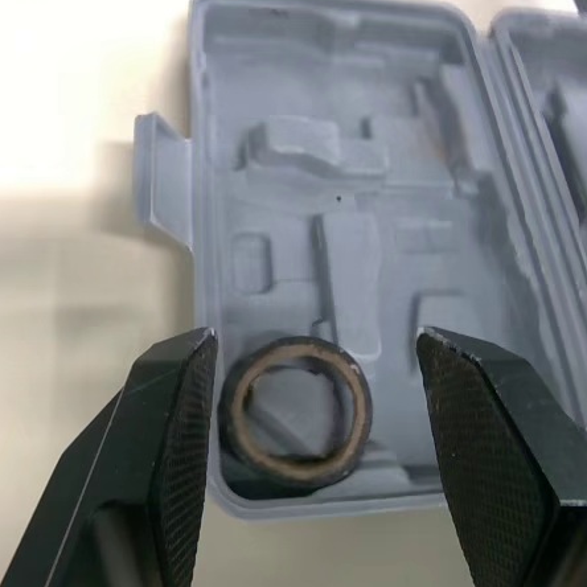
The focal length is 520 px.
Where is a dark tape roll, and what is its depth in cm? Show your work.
Pixel: (291, 471)
Opposite edges: (222, 391), (369, 428)
Span in the image = √((369 - 222)² + (428 - 391)²) = 152 px
Real span ≈ 4.2 cm
Distance from the camera = focal length · real span / span in the image = 520 · 4.2 / 152 = 14.4 cm
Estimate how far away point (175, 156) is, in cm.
16.5
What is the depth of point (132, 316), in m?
0.165
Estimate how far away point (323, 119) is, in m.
0.206
